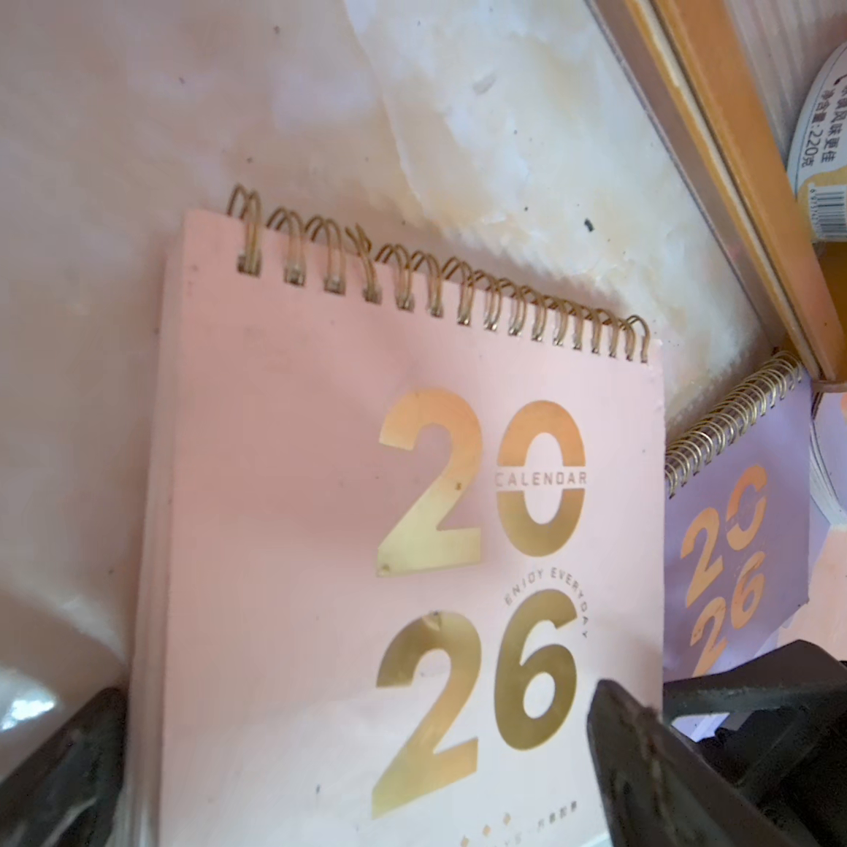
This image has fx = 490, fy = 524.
[request] From the wrist camera, does the lilac cover near column 771, row 445 show up left or right of the gripper?
[reply] right
[request] How much farther forward along the tool axis is the lilac cover near column 771, row 445 than the fingertips (millimetres)?
[reply] Roughly 119 millimetres ahead of the tips.
